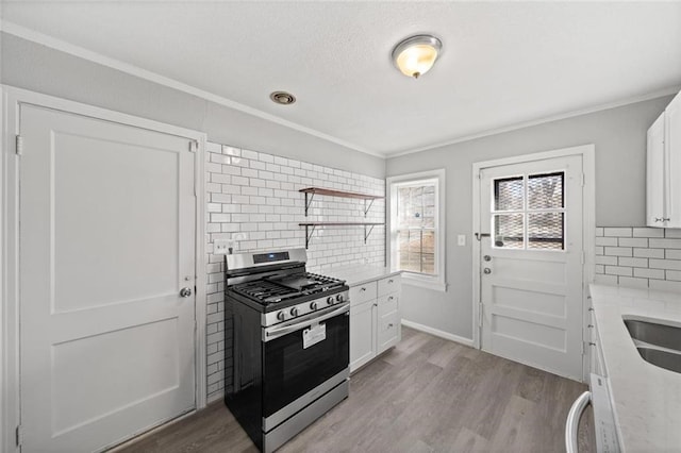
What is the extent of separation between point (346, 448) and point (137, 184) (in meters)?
2.14

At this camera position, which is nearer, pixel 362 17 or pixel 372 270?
pixel 362 17

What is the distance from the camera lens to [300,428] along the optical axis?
6.03 feet

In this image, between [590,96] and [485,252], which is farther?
[485,252]

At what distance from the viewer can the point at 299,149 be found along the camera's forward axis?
9.08 ft

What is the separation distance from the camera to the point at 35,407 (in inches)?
58.4

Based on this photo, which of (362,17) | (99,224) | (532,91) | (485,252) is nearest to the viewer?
(362,17)

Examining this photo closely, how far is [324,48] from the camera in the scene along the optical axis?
157cm

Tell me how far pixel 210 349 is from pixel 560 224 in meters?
3.20

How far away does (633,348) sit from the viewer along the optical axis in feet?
3.69

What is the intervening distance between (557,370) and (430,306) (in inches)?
50.8

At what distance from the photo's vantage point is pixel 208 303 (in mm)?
2092

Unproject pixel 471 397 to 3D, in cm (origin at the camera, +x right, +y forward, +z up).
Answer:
(106, 221, -137)

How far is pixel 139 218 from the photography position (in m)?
1.79

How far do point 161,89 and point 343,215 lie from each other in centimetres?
201

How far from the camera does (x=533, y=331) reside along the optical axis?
2.68m

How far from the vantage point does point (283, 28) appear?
1.42 m

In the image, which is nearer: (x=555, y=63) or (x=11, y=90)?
(x=11, y=90)

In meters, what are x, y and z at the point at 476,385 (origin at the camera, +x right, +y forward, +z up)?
(1.17, 2.36, -1.37)

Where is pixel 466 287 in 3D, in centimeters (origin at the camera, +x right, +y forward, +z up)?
(142, 311, -69)

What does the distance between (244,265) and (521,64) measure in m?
2.36

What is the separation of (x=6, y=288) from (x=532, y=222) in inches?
149

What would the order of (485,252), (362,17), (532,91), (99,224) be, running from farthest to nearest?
(485,252), (532,91), (99,224), (362,17)
